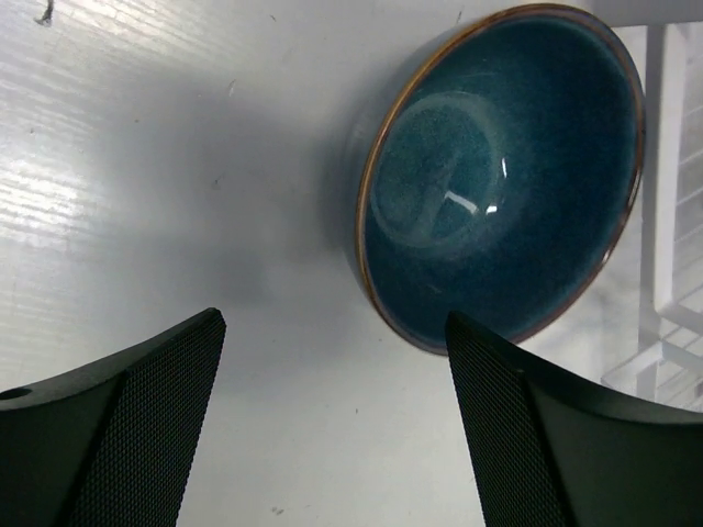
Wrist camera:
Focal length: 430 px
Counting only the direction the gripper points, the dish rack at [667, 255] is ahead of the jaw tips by 73 mm.
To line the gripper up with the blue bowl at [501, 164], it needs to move 86 mm to the right.
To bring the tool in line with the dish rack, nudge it right.
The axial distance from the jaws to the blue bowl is 110 mm.
